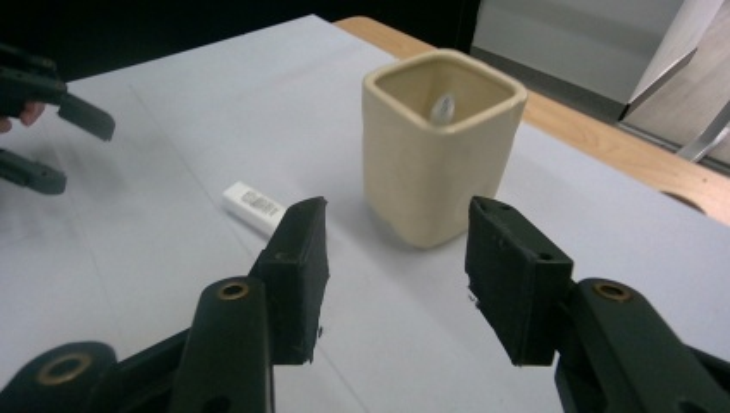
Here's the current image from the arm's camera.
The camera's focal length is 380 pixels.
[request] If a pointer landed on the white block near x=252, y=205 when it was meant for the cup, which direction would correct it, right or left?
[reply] Right.
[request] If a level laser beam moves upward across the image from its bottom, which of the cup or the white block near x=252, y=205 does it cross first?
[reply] The white block.
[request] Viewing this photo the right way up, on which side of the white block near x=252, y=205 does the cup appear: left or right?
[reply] Right.
